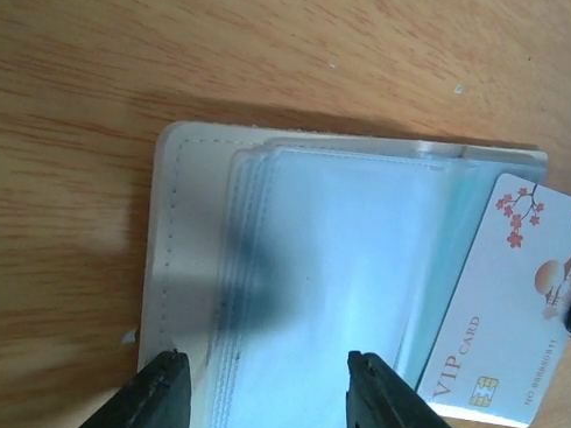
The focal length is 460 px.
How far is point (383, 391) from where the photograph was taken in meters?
0.08

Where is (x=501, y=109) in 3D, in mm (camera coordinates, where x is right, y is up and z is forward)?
(73, 35, 156)

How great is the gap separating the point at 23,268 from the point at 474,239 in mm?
130

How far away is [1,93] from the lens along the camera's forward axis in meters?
0.07

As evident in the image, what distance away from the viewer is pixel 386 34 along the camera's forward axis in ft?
0.37

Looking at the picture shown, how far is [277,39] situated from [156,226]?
4.6cm

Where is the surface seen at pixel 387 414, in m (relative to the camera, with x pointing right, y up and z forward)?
(0.016, -0.031, 0.071)

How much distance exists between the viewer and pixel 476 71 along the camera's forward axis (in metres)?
0.14

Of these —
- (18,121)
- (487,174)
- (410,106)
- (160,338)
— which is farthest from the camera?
(487,174)

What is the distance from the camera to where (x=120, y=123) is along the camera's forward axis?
3.16 inches

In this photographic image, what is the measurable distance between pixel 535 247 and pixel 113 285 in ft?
0.44

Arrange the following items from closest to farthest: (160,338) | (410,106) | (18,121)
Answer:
(18,121)
(160,338)
(410,106)

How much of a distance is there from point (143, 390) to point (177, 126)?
0.05 m

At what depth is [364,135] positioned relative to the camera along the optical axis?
4.65 inches

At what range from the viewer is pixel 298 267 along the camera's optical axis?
0.361 ft

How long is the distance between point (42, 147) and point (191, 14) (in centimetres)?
3.6

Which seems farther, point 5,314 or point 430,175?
point 430,175

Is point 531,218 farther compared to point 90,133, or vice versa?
point 531,218

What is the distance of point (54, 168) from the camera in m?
0.07

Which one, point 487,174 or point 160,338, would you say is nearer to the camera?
point 160,338

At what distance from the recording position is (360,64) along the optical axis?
4.39 inches

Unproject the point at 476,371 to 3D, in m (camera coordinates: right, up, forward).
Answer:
(0.066, -0.055, 0.161)
